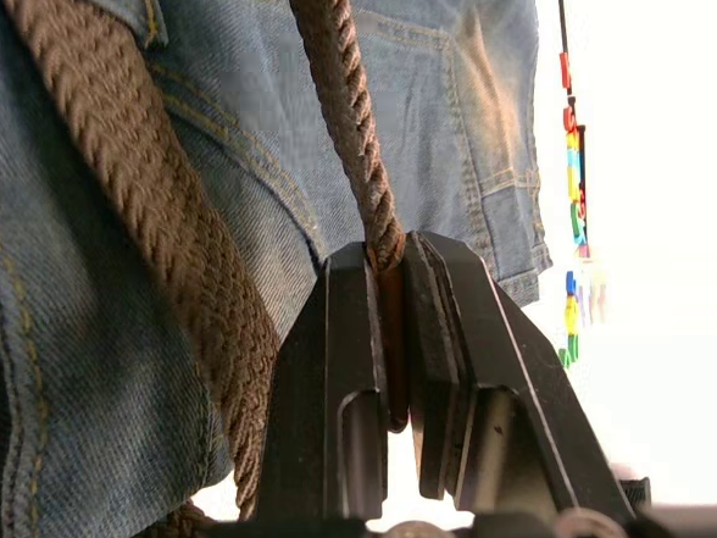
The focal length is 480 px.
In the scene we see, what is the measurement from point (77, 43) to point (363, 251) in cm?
7.2

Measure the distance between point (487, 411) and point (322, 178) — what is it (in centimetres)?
12.7

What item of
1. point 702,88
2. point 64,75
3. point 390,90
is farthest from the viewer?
point 702,88

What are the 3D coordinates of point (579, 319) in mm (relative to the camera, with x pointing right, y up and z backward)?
(272, -61, -591)

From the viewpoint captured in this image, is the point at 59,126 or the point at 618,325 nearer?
the point at 59,126

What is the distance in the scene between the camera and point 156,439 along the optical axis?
0.334 ft

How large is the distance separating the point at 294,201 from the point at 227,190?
0.088 feet

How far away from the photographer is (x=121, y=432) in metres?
0.096

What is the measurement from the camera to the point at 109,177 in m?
0.096

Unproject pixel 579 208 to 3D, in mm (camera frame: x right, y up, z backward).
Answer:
(282, 78, -611)

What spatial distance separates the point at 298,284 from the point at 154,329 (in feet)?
0.195

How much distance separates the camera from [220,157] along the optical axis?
0.425 feet

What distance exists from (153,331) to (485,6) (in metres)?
0.311

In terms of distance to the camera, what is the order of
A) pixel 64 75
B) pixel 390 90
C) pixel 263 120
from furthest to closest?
pixel 390 90
pixel 263 120
pixel 64 75

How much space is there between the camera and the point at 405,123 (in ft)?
0.763

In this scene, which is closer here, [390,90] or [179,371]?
[179,371]

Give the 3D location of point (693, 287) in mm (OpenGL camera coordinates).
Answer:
(416, -23, -594)

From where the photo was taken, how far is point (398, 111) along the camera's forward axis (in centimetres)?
22.8

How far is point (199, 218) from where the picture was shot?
11.3 cm

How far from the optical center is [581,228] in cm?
61.7

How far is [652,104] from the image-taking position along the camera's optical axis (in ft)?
1.856

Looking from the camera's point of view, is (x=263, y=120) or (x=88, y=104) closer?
(x=88, y=104)

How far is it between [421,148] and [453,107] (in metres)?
0.048
